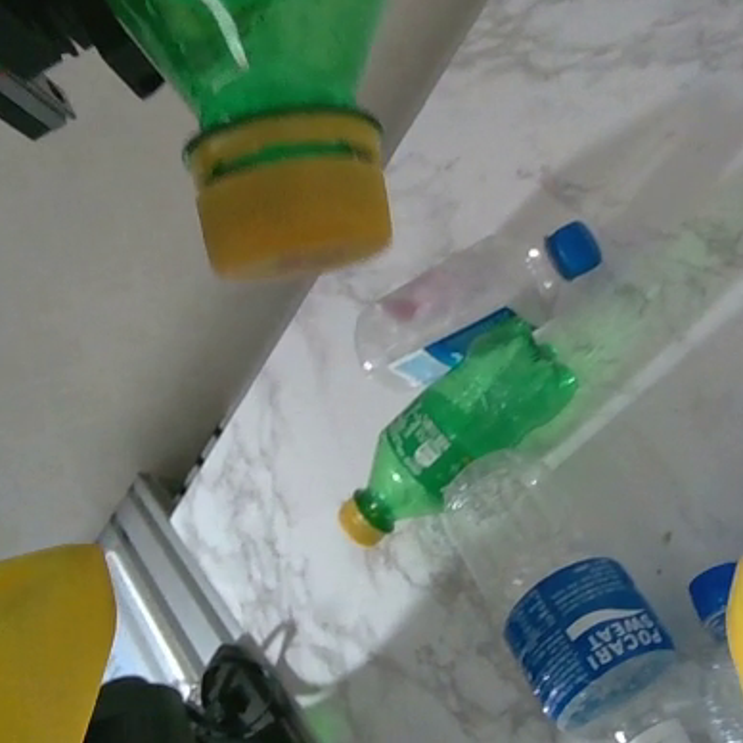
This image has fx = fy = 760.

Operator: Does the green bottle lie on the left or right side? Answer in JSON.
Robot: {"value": "right"}
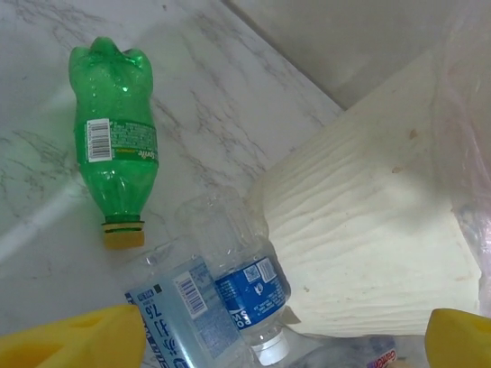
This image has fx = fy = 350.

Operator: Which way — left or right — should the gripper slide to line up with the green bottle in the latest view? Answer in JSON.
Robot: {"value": "left"}
